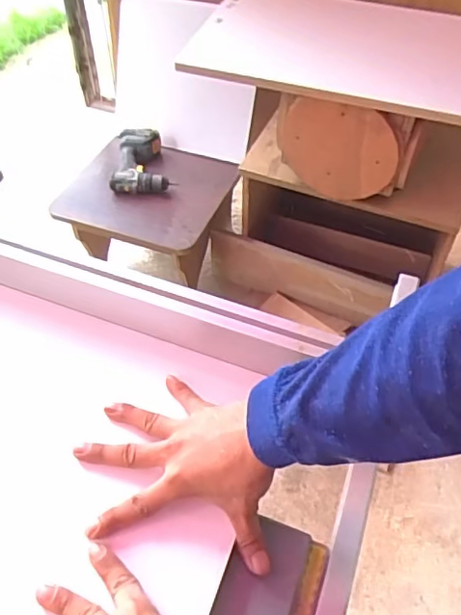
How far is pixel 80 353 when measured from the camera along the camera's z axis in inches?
22.01

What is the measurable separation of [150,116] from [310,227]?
2.229 ft

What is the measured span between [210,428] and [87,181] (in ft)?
4.040

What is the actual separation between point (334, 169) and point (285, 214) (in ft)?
1.374

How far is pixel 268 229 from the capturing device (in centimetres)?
168.8

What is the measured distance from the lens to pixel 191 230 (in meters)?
1.403

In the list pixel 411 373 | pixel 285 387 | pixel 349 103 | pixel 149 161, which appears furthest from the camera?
pixel 149 161

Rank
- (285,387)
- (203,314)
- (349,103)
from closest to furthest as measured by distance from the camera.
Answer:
(285,387) → (203,314) → (349,103)

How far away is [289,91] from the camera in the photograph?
109.3 cm

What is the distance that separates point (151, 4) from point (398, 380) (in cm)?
146.3

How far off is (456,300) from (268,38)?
1179 millimetres

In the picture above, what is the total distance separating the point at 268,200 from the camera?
1.579 metres

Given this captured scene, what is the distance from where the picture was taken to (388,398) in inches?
13.31

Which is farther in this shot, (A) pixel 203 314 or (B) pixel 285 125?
(B) pixel 285 125

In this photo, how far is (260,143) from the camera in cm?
140.8

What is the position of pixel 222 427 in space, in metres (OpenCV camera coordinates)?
(-0.007, 0.095, 0.438)

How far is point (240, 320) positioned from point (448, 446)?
22.3 centimetres

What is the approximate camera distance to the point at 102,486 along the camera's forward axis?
481mm

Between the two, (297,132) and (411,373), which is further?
(297,132)

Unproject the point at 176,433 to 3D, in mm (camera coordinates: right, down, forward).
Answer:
(-46, 107, 471)

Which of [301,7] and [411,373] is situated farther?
[301,7]

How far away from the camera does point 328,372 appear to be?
375 mm

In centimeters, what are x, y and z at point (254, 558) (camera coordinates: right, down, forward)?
(1.9, 20.5, 45.3)
